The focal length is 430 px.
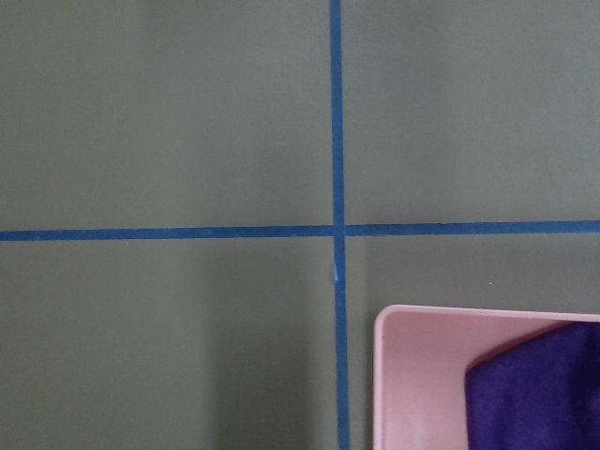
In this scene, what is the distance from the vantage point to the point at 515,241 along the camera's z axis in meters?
0.371

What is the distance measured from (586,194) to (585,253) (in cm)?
5.0

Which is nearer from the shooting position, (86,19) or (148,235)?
(148,235)

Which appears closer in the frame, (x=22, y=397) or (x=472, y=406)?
(x=472, y=406)

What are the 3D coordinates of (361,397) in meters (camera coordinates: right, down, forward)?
(0.052, 0.150, 0.373)

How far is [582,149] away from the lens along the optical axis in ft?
1.217

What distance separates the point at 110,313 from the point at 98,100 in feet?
0.678

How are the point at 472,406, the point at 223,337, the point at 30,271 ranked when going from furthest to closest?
the point at 30,271
the point at 223,337
the point at 472,406

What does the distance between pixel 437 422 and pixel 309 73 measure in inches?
12.81

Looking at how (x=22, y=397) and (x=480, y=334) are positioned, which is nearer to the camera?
(x=480, y=334)

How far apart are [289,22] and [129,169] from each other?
8.09 inches

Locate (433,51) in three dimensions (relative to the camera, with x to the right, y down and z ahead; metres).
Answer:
(0.120, -0.156, 0.392)

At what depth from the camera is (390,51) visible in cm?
39.7

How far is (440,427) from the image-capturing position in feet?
1.180

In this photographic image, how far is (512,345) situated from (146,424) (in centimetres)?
32.6

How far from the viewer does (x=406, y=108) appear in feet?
1.281

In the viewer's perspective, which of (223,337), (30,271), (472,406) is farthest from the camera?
(30,271)

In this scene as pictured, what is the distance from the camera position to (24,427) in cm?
40.4

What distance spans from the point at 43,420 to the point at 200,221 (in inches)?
9.31

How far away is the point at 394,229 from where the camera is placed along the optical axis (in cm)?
38.2

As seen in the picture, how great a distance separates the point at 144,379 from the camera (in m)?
0.395

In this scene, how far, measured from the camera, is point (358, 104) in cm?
39.6

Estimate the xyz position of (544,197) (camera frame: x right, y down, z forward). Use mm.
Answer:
(208, -23, 371)
